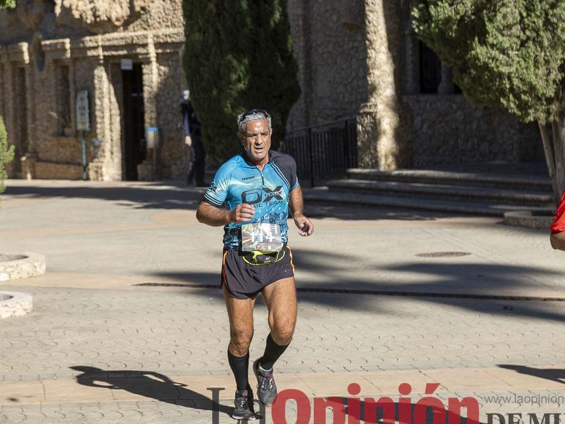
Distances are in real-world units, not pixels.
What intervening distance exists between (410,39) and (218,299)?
14.3 meters

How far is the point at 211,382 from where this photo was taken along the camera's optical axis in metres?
7.38

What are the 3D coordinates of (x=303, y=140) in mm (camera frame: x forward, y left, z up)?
(25754, -473, 1600)

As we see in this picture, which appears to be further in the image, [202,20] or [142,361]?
[202,20]

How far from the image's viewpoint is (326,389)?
7.11 metres

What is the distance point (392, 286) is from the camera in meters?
11.4

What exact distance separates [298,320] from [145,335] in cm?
133

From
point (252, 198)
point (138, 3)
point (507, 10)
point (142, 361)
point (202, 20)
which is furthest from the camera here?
point (138, 3)

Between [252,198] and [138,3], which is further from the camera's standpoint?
[138,3]

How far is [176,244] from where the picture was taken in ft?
50.0

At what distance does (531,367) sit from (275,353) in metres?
2.03

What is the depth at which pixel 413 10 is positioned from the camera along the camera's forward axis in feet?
51.9

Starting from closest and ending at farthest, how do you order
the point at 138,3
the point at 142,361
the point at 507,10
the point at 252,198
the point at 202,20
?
the point at 252,198
the point at 142,361
the point at 507,10
the point at 202,20
the point at 138,3

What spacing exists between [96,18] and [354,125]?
344 inches

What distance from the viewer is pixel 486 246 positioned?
14287mm

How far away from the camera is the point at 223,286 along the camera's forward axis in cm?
648

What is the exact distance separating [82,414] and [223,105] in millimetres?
14695

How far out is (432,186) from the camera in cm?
1999

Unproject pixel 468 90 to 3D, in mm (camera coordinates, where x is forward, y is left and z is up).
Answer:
(15888, -2572, 1681)

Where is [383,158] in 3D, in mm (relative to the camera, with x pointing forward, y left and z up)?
(22586, -1987, 1061)

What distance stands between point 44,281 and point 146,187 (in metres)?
14.6

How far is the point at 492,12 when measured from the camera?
15152 millimetres

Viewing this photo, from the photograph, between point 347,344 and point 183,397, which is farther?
point 347,344
